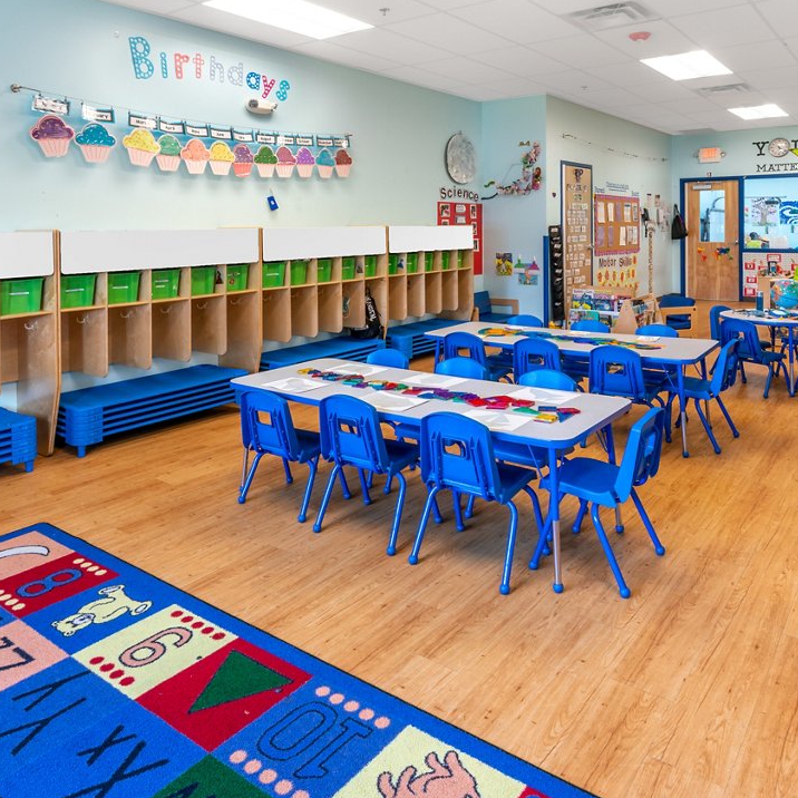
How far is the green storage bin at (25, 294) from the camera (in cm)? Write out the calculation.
Edge pixels: (0, 296), (44, 296)
Physical size ~ 28.3 cm
Apparent size = 44 - 0 = 44 px
Focal length ~ 780 px
Depth = focal length * physical size / apparent size = 780 * 28.3 / 44 = 501.7 cm
